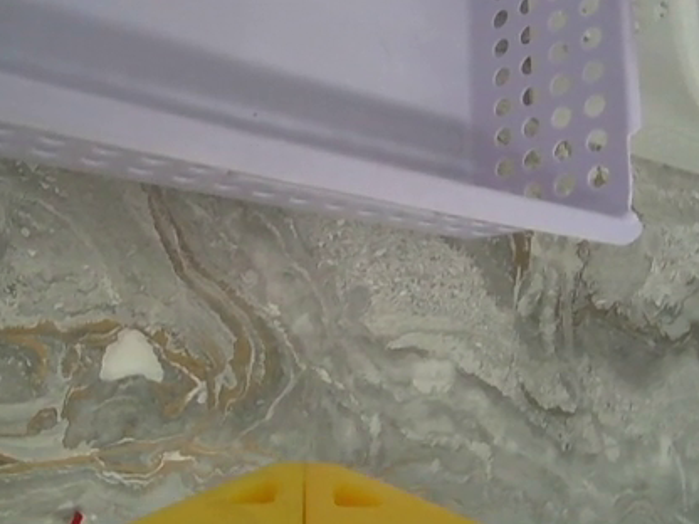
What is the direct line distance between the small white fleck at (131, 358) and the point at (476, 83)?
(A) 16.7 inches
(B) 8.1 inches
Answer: B
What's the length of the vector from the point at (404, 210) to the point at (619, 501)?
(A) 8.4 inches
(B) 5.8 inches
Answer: A
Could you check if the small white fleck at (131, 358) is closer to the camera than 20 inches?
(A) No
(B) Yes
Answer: B
